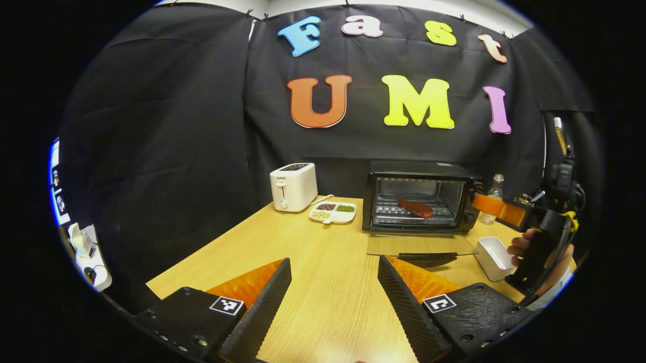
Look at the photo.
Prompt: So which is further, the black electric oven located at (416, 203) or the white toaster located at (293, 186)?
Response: The white toaster is more distant.

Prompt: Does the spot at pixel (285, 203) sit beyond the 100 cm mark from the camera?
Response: Nope.

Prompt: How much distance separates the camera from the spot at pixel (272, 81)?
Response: 74.0 cm or so.

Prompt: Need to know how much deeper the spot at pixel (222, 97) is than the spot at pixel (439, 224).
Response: Estimated 22.4 cm.

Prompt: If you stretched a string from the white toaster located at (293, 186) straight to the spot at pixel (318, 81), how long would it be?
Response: Somewhere around 55.0 cm.

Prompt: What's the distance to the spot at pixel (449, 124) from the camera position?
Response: 65.0 cm from the camera.

